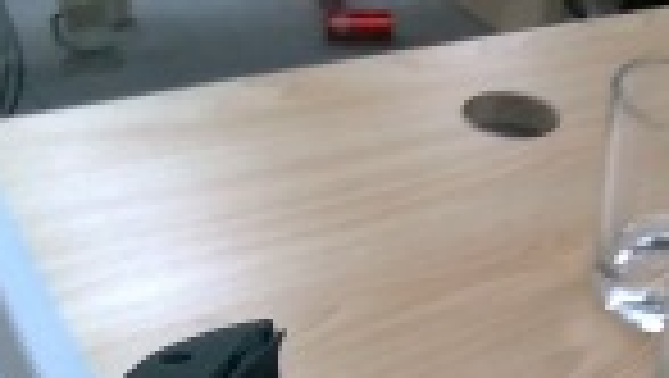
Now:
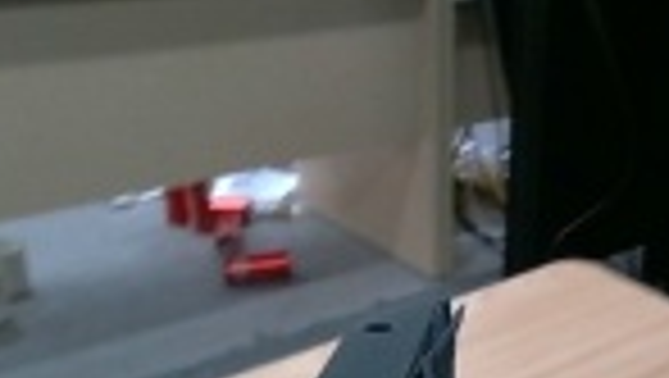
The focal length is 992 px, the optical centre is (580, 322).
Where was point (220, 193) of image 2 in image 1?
out of view
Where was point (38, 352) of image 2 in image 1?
[139, 81]
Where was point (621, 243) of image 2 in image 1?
out of view
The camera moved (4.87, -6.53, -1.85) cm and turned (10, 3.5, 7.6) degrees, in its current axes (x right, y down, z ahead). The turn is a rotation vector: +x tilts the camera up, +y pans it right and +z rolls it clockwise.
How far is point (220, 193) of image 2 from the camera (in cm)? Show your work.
Same point in image 1: out of view, so can't triangulate
Depth ≈ 241.6 cm
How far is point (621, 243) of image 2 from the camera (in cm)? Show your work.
Same point in image 1: out of view, so can't triangulate
Depth ≈ 180.5 cm
